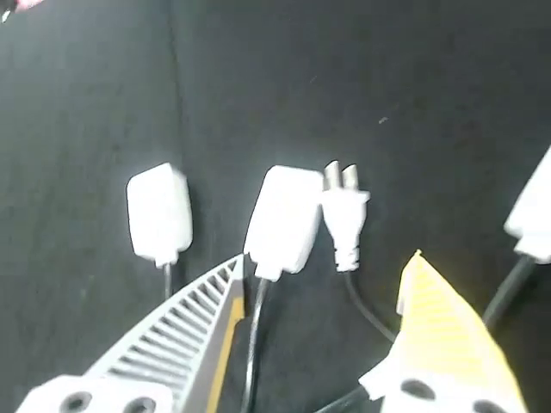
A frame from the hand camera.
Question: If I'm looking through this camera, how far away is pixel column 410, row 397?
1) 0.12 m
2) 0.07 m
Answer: 2

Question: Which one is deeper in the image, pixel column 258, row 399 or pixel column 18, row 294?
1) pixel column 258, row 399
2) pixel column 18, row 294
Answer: 2

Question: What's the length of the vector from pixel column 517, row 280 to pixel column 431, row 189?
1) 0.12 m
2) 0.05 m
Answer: 2

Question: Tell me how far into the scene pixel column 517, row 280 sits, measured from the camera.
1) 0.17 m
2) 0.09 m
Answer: 1

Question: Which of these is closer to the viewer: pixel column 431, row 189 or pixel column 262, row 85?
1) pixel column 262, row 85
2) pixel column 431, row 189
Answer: 2

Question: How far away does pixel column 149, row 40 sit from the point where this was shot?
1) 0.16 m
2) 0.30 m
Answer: 2

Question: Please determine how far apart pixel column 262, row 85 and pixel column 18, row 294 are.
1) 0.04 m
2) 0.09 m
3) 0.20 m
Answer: 3

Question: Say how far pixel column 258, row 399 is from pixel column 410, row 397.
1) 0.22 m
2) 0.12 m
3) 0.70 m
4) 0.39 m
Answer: 2

